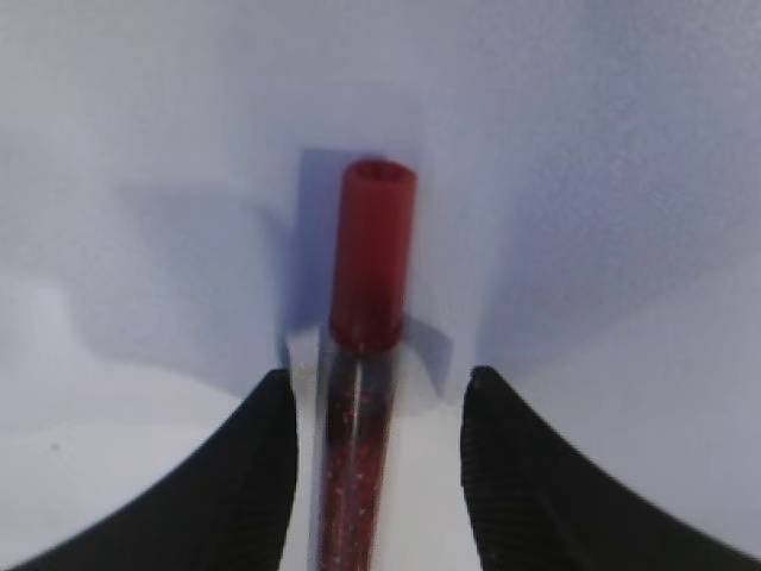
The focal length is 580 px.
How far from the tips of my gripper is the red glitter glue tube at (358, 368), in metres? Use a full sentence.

The straight-line distance between the gripper tips and the red glitter glue tube at (358, 368) is 0.012 m.

